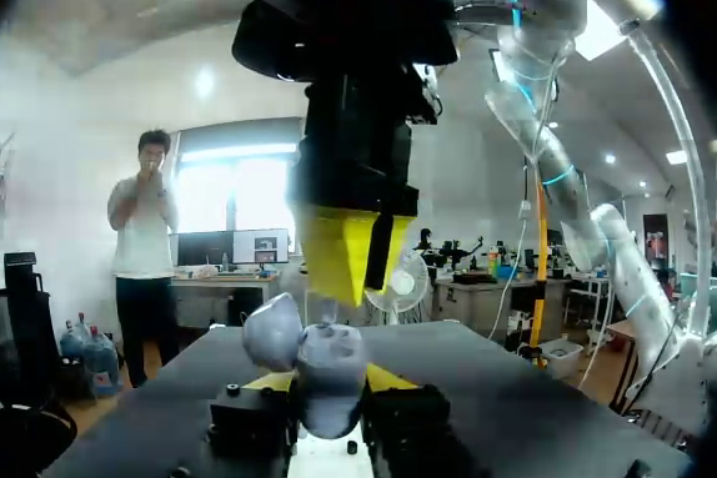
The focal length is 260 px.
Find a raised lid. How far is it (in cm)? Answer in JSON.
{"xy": [274, 330], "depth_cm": 8.8}
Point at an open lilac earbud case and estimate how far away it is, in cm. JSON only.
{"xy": [332, 370], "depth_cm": 8.4}
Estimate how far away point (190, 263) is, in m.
2.52
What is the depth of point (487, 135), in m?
2.76
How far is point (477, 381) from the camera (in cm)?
33.8
